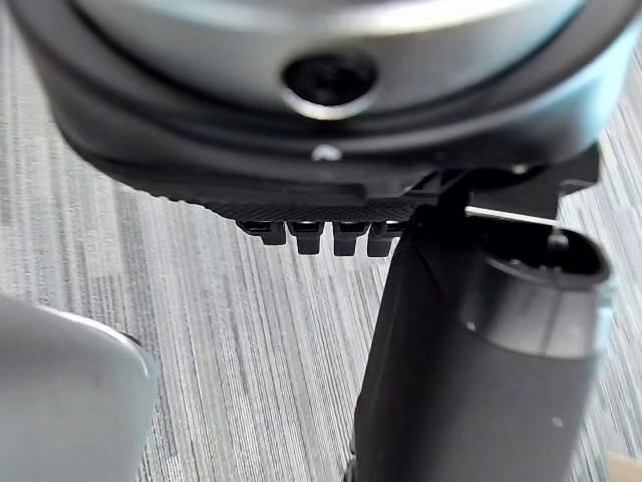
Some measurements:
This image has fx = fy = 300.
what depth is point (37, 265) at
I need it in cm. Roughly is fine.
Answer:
About 48 centimeters from the camera.
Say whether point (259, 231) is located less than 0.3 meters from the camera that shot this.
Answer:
Yes
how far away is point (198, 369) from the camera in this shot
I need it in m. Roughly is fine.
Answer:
The depth is 0.53 meters.
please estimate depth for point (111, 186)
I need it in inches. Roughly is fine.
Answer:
Point (111, 186) sits about 20 inches away.
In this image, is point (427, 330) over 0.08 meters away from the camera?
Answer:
No
